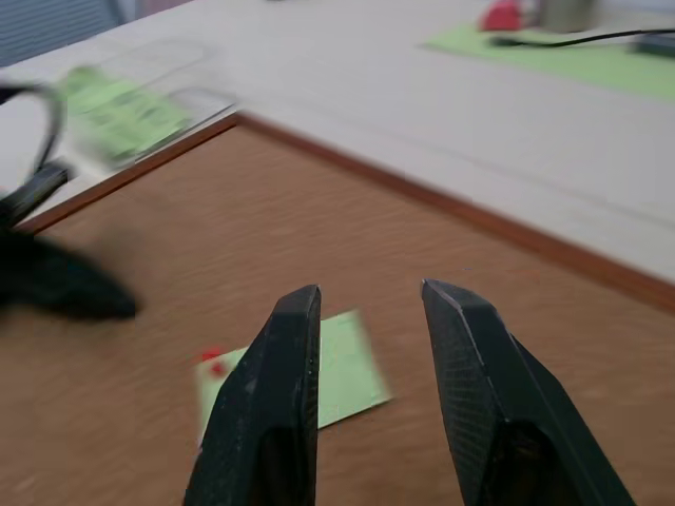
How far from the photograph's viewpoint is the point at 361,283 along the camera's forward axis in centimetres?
21.9

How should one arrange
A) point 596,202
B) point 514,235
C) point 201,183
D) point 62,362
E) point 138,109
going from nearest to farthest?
point 62,362
point 514,235
point 596,202
point 201,183
point 138,109

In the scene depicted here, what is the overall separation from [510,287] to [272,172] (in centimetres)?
18.2

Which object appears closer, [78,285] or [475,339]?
[475,339]

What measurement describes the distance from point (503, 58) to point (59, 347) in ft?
1.496

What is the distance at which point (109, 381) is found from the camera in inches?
7.59

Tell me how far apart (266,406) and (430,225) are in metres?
0.201

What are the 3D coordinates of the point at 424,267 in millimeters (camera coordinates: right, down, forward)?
(49, 8, 223)

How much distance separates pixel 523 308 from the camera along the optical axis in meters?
0.198

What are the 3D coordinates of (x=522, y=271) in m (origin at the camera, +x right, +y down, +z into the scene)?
(0.098, 0.010, 0.214)

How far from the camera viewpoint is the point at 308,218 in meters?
0.261

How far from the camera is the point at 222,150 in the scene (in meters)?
0.336

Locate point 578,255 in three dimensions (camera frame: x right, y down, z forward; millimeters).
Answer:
(128, 1, 216)

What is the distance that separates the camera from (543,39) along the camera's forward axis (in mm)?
452

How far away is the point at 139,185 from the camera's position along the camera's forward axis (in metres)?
0.312

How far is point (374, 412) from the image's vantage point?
17.0cm

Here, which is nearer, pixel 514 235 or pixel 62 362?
pixel 62 362

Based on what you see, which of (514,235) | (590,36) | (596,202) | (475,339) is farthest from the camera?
(590,36)

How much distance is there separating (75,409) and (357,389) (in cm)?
12.6

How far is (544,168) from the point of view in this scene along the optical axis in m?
0.290

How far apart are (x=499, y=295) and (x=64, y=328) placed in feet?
0.743

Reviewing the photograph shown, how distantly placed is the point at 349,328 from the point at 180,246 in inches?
4.84

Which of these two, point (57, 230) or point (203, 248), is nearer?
point (203, 248)
